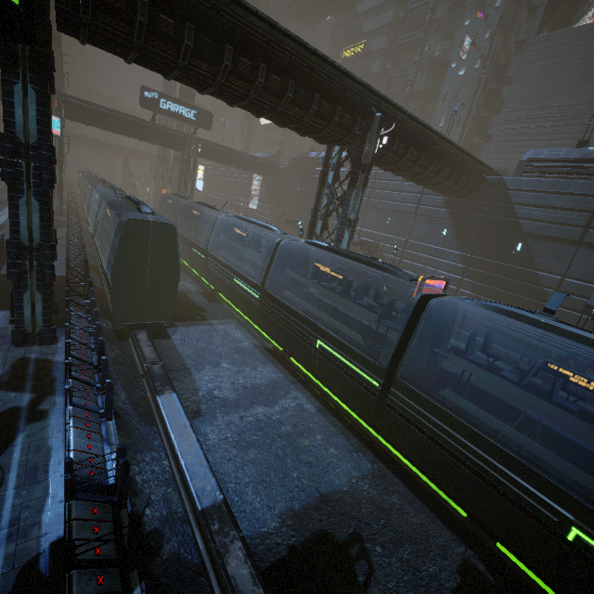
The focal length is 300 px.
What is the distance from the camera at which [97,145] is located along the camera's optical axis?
244 ft

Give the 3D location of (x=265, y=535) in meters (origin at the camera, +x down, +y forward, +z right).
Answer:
(5.77, 7.17, -0.75)

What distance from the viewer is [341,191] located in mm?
35062

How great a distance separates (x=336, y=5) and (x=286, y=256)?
54032 millimetres

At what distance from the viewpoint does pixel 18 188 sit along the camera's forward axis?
8.77m

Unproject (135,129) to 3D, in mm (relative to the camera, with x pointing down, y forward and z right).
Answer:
(-18914, 33531, -18180)

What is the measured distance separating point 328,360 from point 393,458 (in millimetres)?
4009

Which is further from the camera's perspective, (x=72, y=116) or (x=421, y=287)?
(x=72, y=116)

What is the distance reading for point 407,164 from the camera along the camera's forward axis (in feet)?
59.0

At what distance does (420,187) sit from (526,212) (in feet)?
29.2

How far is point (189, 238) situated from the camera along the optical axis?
25.0m

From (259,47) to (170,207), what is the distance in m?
24.5

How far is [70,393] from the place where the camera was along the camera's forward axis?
7.18 m

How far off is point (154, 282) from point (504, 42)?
48060mm

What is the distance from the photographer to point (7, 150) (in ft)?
27.4

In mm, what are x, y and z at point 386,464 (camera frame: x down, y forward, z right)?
(5738, 10172, 3067)

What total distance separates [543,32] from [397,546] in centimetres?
4737

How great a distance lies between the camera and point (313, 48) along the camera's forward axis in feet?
35.6

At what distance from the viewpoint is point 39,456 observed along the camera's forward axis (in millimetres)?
6703

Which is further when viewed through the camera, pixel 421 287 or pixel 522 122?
pixel 522 122

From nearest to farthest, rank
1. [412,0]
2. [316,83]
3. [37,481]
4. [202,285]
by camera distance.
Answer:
[37,481]
[316,83]
[202,285]
[412,0]

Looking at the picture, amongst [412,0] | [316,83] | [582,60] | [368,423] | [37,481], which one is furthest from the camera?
[412,0]

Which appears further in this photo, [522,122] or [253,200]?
[253,200]
